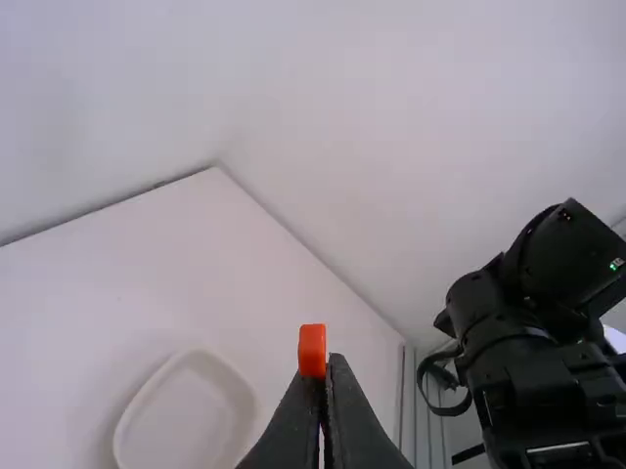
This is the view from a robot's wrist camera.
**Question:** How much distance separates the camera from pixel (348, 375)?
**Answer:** approx. 8.0 centimetres

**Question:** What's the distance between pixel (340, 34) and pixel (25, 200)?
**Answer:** approx. 67.9 centimetres

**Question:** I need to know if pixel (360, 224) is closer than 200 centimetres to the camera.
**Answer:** yes

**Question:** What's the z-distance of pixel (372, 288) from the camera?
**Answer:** approx. 102.8 centimetres

